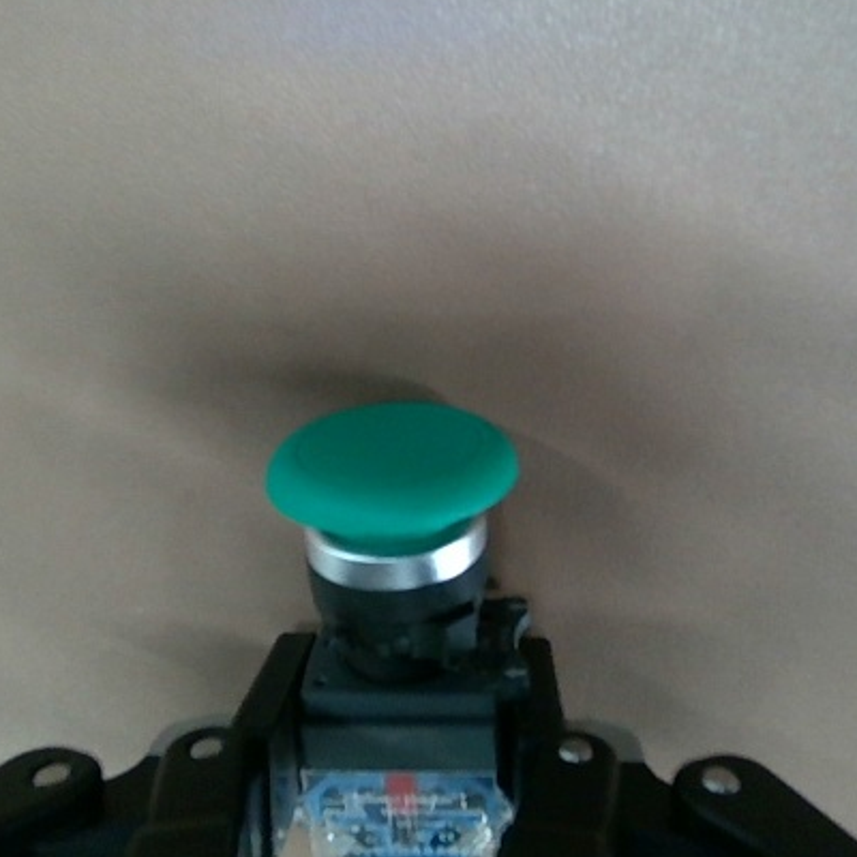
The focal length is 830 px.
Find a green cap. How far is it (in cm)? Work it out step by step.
Pixel: (393, 478)
Edge pixels: (266, 478), (515, 478)
Size in pixels = 515 − 266 = 249 px
True size ≈ 3.7 cm
Depth = focal length × true size ÷ size in pixels = 830 × 3.7 ÷ 249 = 12.3 cm
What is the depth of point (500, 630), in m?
0.141
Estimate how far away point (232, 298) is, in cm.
14.2
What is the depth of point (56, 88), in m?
0.135
